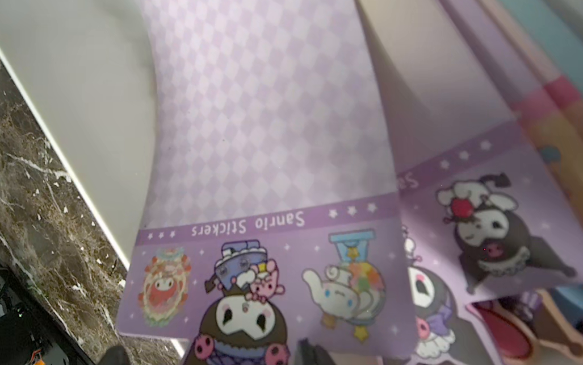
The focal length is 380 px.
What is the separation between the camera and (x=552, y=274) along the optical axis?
0.119m

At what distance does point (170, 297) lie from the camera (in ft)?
0.414

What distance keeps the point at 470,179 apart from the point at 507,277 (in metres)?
0.026

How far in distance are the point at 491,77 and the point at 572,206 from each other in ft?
0.120

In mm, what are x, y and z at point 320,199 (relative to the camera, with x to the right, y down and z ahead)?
(8, 5, 131)

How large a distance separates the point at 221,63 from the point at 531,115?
100 mm

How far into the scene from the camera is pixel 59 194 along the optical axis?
12.23 inches

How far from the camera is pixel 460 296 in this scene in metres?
0.133

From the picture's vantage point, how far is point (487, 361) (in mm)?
131

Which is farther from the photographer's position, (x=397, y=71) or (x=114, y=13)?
(x=114, y=13)

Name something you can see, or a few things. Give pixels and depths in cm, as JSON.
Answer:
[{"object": "stickers", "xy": [230, 27], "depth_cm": 14.4}]

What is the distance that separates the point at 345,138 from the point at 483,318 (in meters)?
0.062

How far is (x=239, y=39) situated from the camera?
144 millimetres

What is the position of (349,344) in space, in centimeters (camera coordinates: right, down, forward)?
(1.3, 3.8, 10.8)

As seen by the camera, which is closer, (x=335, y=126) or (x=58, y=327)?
(x=335, y=126)

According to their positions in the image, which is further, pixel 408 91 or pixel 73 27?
pixel 73 27

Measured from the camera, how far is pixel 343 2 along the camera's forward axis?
0.125 m

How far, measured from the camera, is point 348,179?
130mm
